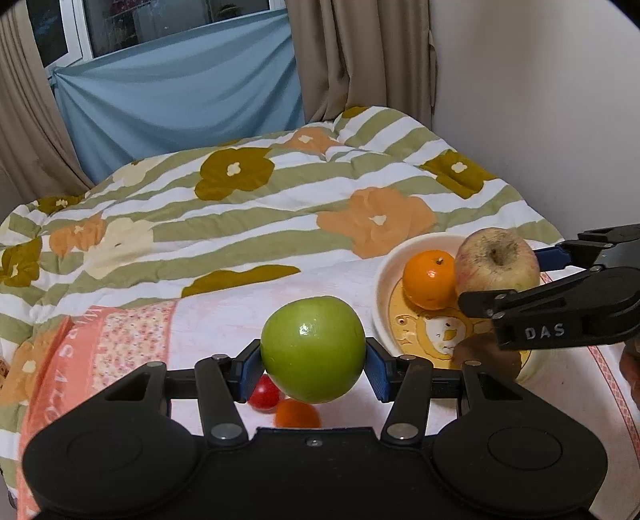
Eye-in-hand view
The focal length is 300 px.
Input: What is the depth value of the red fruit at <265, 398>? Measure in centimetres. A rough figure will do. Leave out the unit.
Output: 22
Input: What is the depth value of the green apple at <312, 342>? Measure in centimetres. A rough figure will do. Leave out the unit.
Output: 12
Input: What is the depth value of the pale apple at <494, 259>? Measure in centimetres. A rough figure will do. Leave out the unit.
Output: 19
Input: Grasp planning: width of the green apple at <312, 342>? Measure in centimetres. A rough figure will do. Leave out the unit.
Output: 5
